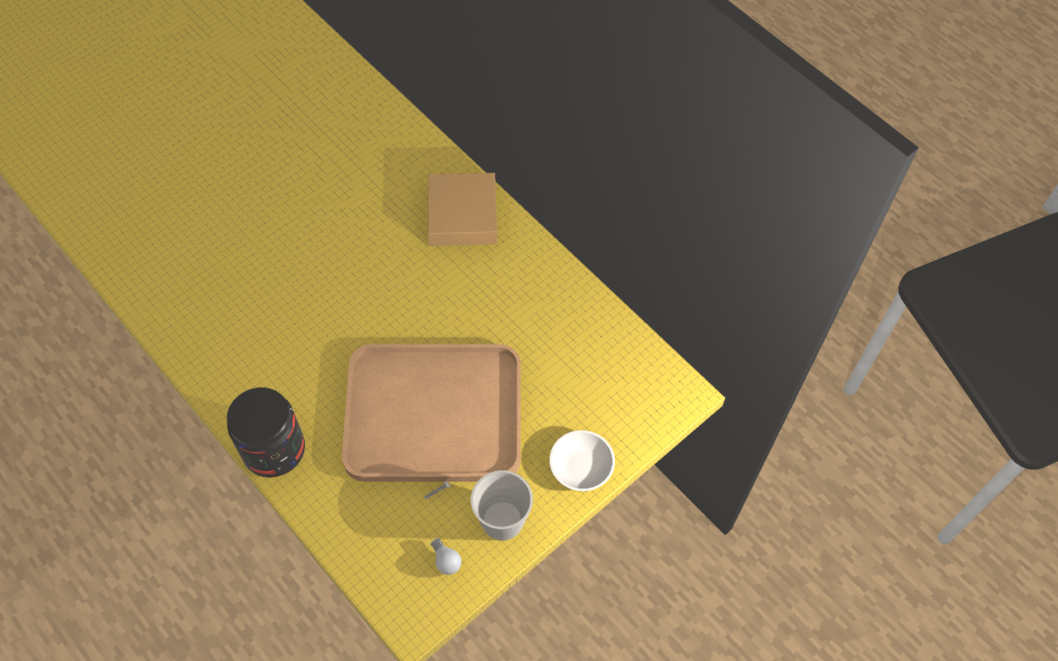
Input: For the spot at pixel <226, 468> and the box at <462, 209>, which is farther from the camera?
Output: The spot at pixel <226, 468>.
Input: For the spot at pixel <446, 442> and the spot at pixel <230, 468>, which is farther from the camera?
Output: The spot at pixel <230, 468>.
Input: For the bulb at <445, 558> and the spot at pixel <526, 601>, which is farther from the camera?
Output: The spot at pixel <526, 601>.
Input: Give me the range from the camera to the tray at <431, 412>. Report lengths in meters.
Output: 1.55 m.
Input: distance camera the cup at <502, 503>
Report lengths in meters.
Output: 1.49 m.
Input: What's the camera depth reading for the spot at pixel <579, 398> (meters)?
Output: 1.57 m.
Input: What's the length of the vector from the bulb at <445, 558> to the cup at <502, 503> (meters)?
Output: 0.11 m.
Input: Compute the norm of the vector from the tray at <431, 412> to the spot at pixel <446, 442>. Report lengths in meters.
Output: 0.05 m.
